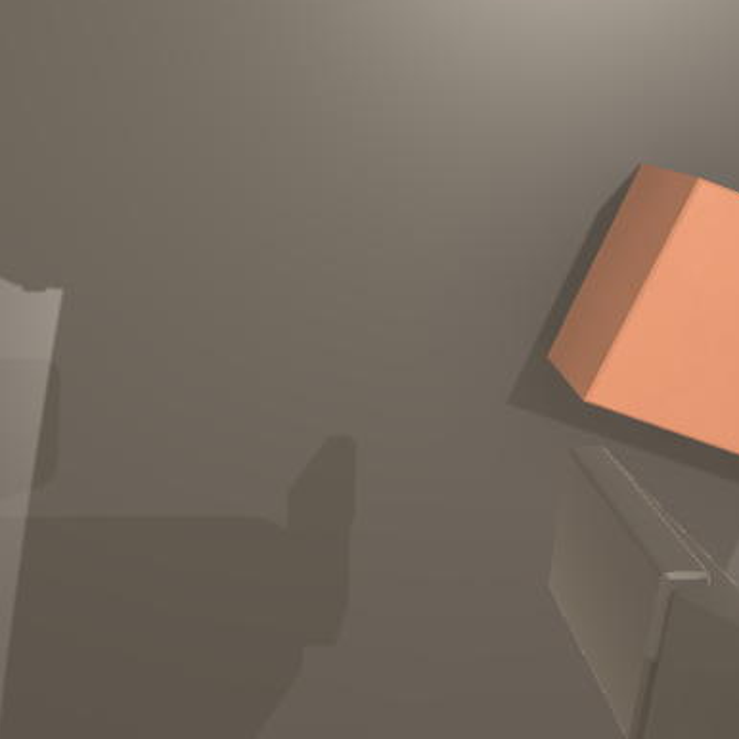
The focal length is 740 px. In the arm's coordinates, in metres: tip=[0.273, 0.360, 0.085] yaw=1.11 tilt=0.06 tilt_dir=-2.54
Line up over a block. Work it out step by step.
Block: pixel (707, 322)
Where the gripper would land: (255, 332)
Gap right in the picture ≈ 0.098 m
Gap up in the picture ≈ 0.014 m
Picture right, in the arm's axes = (cos(yaw), sin(yaw)) = (cos(1.11), sin(1.11)) = (0.445, 0.896)
Picture up, in the arm's axes = (-sin(yaw), cos(yaw)) = (-0.896, 0.445)
Move = gap right · picture right + gap up · picture up = 0.098 · (0.445, 0.896) + 0.014 · (-0.896, 0.445) = (0.031, 0.094) m
New position = tip + move = (0.273, 0.360) + (0.031, 0.094) = (0.304, 0.454) m
Length of the move = √(0.031² + 0.094²) = 0.099 m
Lined up already (within 0.02 m)? 0.099 ≥ 0.02, so no
